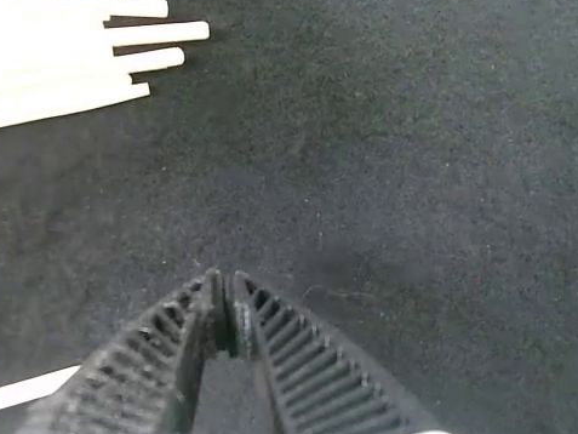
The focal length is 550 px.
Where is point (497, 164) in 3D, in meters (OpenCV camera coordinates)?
(0.072, -0.018, 0.195)

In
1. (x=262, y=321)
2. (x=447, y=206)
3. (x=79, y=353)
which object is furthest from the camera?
(x=447, y=206)

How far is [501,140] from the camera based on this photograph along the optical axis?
0.648ft

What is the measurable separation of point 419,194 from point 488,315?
0.04 metres

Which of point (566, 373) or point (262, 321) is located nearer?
point (262, 321)

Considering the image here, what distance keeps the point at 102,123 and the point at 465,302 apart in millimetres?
134

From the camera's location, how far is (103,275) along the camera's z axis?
0.17 meters

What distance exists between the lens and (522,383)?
0.17 m

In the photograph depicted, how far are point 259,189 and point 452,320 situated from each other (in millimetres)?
75

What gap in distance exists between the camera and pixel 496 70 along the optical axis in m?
0.21

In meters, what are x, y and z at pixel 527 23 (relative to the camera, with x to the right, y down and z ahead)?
(0.090, -0.073, 0.213)

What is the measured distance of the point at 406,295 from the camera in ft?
0.58

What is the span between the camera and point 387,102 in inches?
7.80

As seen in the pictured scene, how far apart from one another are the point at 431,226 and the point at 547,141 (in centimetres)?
5.4

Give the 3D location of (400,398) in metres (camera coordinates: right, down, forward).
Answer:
(0.019, 0.030, 0.093)

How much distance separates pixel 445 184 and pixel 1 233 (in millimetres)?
146

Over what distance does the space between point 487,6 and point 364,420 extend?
0.589ft

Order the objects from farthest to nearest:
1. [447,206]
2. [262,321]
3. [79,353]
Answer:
[447,206], [79,353], [262,321]

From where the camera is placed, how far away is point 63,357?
6.39 inches

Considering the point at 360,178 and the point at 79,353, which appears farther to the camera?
the point at 360,178

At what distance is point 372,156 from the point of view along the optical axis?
0.19 m

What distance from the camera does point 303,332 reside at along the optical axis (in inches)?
4.36

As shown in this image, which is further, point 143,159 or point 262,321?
point 143,159
